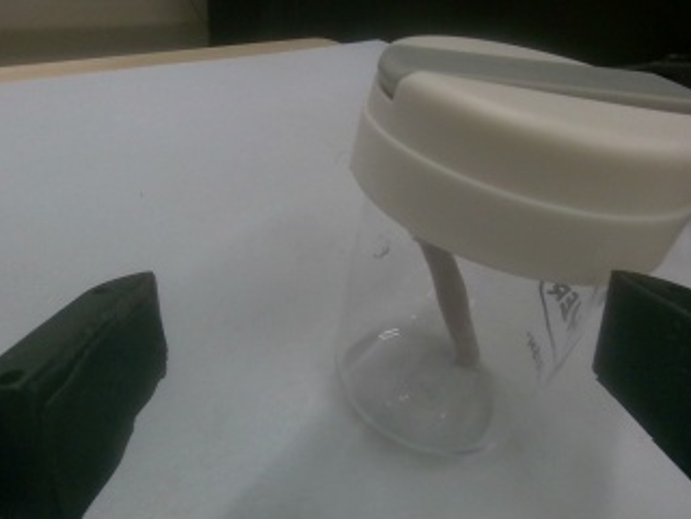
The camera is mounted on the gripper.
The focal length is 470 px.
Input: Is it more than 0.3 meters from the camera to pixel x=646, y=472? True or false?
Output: false
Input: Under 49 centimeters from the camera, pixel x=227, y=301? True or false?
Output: true
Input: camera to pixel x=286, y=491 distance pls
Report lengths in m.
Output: ~0.141 meters
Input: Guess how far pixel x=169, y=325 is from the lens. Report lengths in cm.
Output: ~18.5 centimeters
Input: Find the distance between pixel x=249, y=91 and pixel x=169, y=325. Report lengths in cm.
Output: ~29.1 centimeters
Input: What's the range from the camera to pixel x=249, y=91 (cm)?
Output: ~41.6 centimeters
